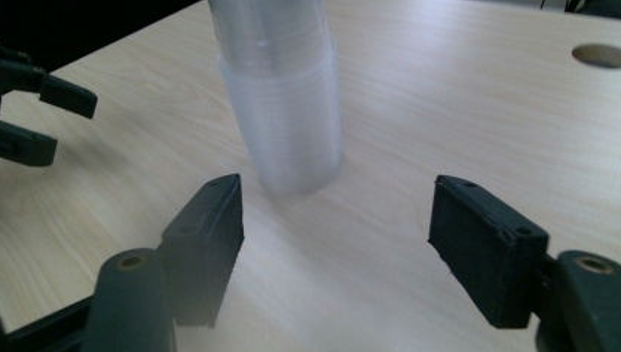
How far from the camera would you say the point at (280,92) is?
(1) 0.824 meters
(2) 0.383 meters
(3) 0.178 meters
(3) 0.178 meters
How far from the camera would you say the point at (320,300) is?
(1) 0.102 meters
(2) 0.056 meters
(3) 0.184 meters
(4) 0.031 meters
(3) 0.184 meters
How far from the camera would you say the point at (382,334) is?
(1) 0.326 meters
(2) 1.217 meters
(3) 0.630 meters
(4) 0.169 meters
(4) 0.169 meters
